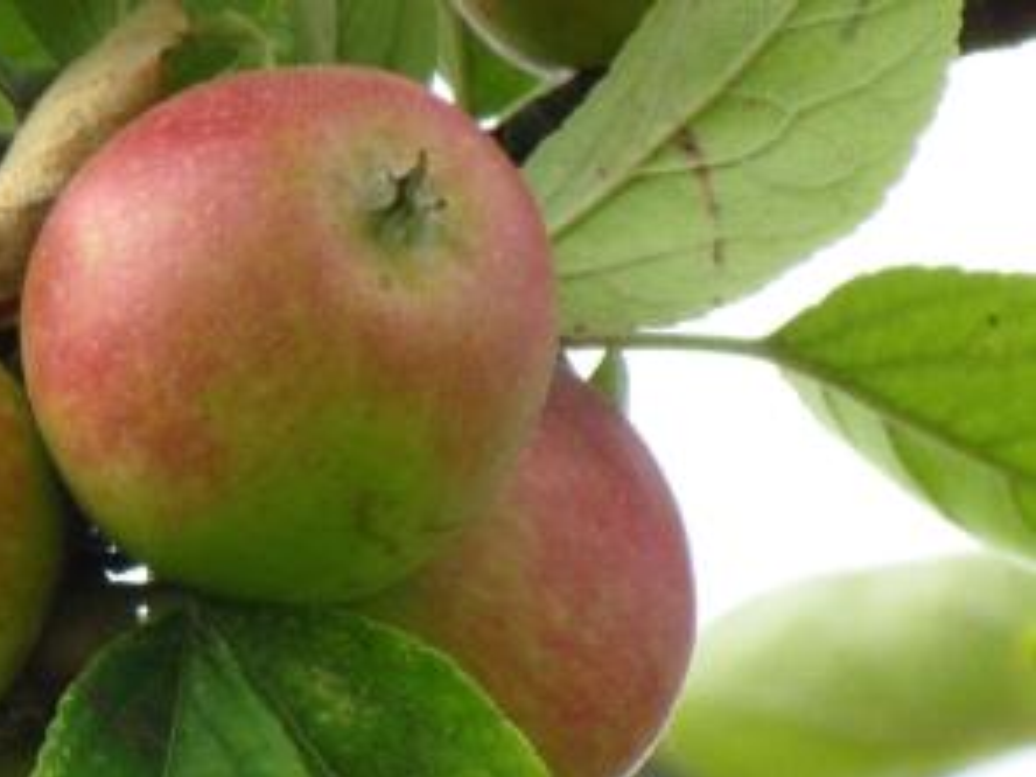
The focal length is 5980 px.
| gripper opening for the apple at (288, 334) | 6.6 centimetres |
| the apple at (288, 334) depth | 70.7 centimetres |
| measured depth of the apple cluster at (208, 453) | 71.4 centimetres |
